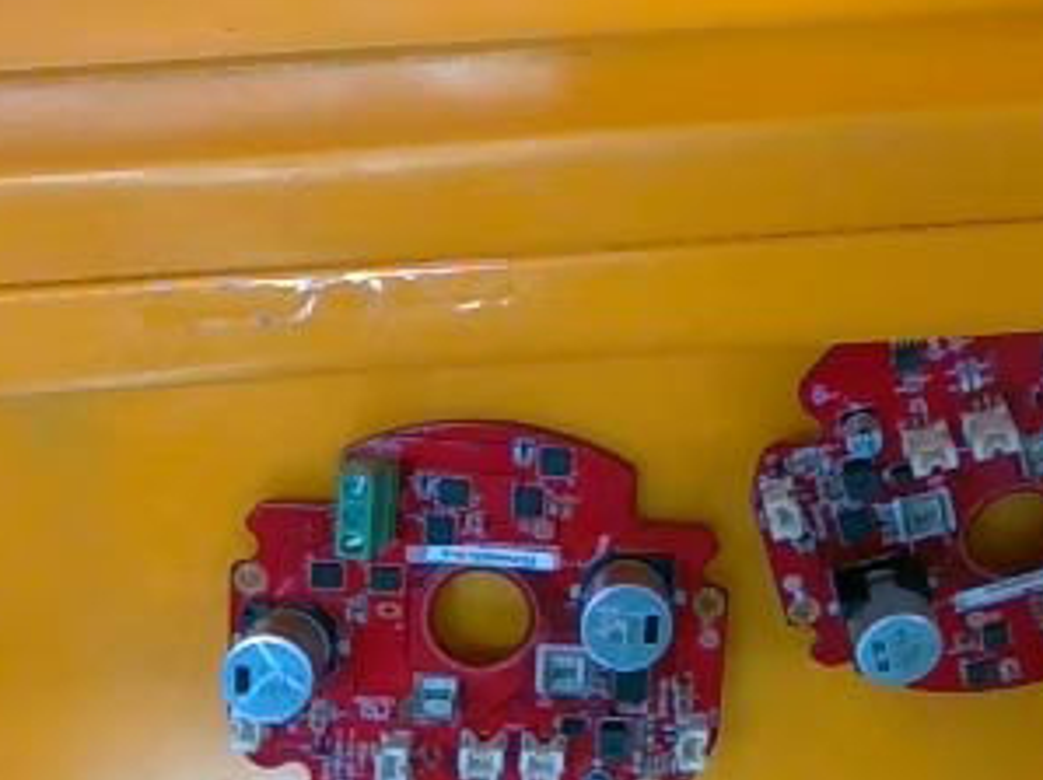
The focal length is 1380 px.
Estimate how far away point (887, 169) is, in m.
0.17
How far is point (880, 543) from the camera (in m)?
0.25
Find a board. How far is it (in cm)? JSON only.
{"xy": [393, 750], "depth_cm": 25.6}
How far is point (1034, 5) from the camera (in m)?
0.23
